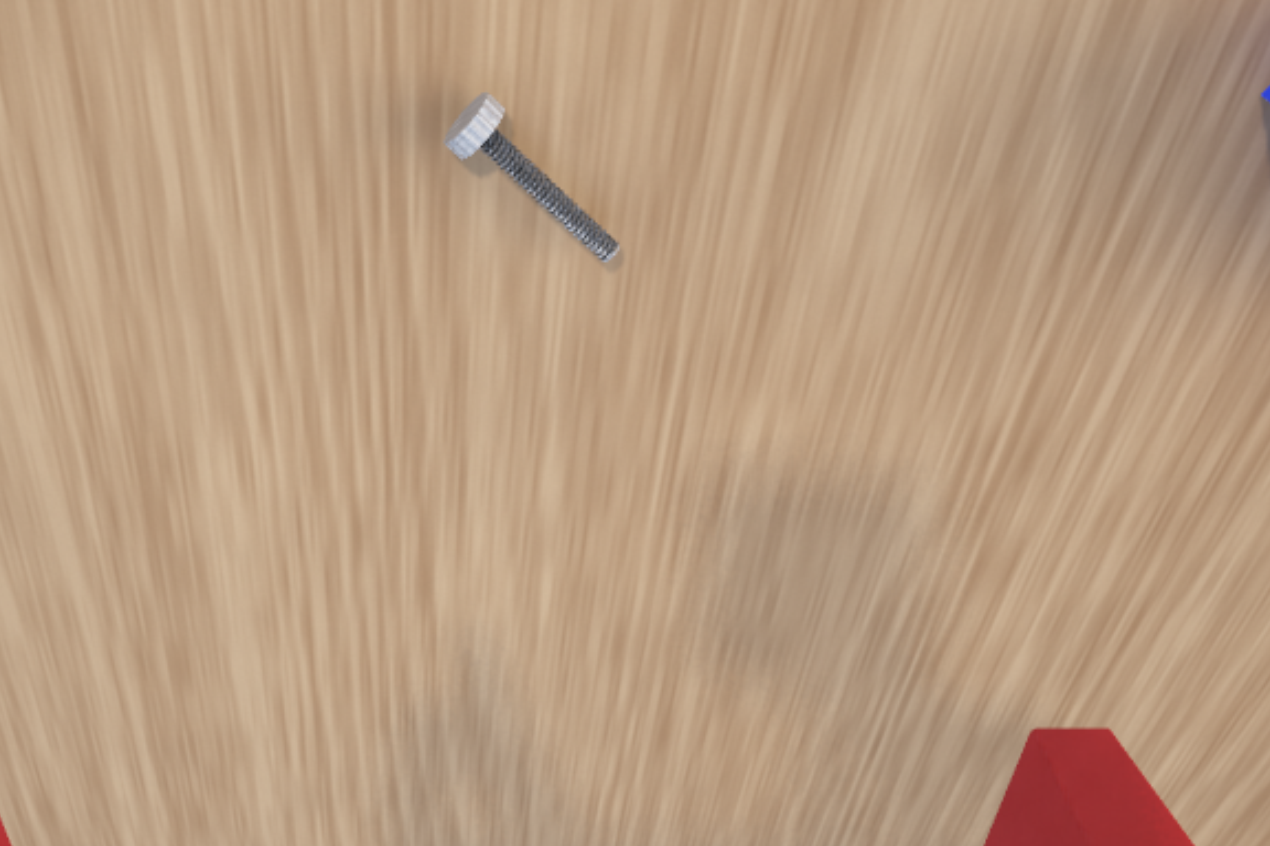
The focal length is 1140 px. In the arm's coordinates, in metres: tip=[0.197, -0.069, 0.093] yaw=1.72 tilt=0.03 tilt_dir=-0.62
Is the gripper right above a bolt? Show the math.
Bolt: at (523, 170)
Where the gripper would land: (516, 138)
Gap right in the picture ≈ 0.002 m
Gap up in the picture ≈ -0.003 m
Picture right, in the arm's axes = (cos(yaw), sin(yaw)) = (cos(1.72), sin(1.72)) = (-0.149, 0.989)
Picture up, in the arm's axes = (-sin(yaw), cos(yaw)) = (-0.989, -0.149)
Move = gap right * picture right + gap up * picture up = 0.002 * (-0.149, 0.989) + (-0.003) * (-0.989, -0.149) = (0.003, 0.002) m
New position = tip + move = (0.197, -0.069) + (0.003, 0.002) = (0.200, -0.067) m
Length of the move = sqrt(0.003^2 + 0.002^2) = 0.004 m
Lined up (within 0.02 m)? 0.004 < 0.02, so yes
